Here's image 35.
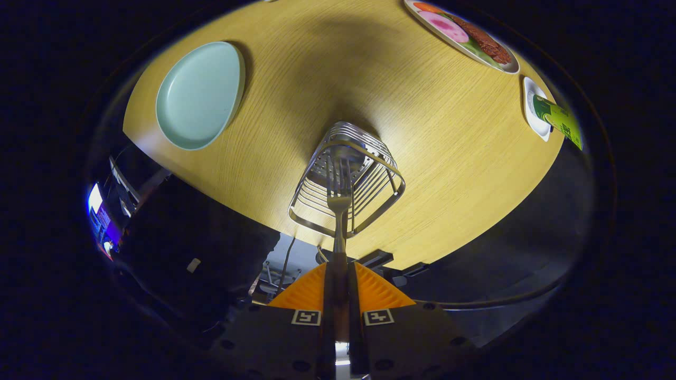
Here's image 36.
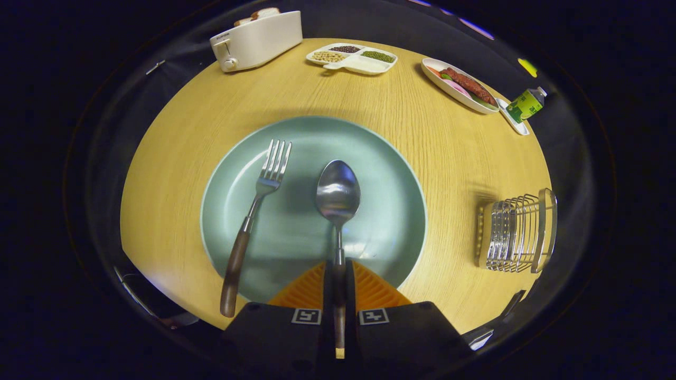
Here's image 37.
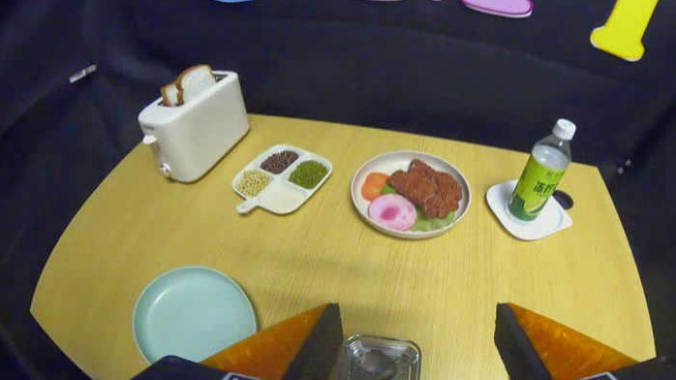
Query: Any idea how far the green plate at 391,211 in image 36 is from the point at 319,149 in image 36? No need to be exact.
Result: 0.10 m or so.
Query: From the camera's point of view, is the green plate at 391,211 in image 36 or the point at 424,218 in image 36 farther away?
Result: The more distant is the green plate at 391,211 in image 36.
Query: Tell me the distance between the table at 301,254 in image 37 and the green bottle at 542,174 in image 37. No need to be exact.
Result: Straight line: 0.38 m.
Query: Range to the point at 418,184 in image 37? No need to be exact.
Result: Close to 0.52 m.
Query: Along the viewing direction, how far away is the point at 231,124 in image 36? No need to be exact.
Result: Its depth is about 0.18 m.
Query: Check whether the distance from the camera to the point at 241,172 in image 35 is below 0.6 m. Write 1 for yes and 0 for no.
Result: 1
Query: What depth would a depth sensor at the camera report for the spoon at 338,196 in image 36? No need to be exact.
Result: 0.16 m or so.
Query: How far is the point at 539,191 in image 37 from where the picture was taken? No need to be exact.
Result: 0.39 m.
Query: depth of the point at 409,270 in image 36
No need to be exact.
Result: It's roughly 0.13 m from the lens.
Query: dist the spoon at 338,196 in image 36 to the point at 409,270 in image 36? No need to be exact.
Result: The distance is about 0.10 m.
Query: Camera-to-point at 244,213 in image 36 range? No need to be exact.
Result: It's 0.15 m away.
